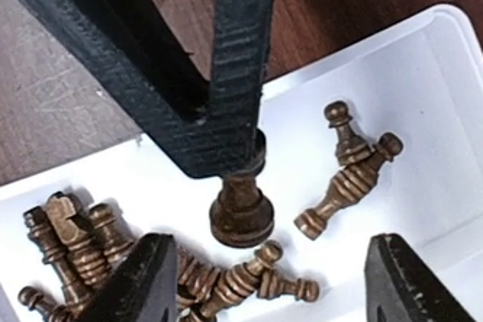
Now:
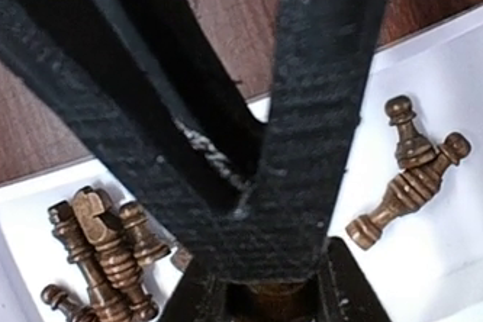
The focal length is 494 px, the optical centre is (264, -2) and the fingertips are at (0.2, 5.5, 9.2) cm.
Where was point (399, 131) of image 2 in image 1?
[337, 132]
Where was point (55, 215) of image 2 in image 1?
[30, 219]
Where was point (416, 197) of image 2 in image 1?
[355, 191]
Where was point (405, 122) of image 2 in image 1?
[342, 124]
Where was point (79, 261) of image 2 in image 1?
[53, 262]
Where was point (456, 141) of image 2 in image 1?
[389, 140]
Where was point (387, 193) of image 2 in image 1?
[330, 188]
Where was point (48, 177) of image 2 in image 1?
[23, 183]
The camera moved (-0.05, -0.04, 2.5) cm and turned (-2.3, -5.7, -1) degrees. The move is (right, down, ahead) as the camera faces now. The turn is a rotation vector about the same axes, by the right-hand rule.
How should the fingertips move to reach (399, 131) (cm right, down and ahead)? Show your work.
Same point in image 1: (337, 132)
Lens distortion: too large to triangulate
Depth ≈ 18.0 cm
Right of the camera ≈ 5.2 cm
Down from the camera ≈ 5.1 cm
From the fingertips = (right, down, depth) - fingertips = (5.2, 5.1, 18.0) - (0.2, 5.5, 9.2) = (5.0, -0.4, 8.8) cm
If I closed now, would that point be between the fingertips? no
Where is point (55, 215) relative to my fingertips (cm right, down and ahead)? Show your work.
Same point in image 1: (30, 219)
Lens distortion: too large to triangulate
Depth ≈ 18.4 cm
Right of the camera ≈ -8.9 cm
Down from the camera ≈ 9.3 cm
From the fingertips = (right, down, depth) - fingertips = (-8.9, 9.3, 18.4) - (0.2, 5.5, 9.2) = (-9.1, 3.8, 9.2) cm
If I closed now, would that point be between the fingertips? no
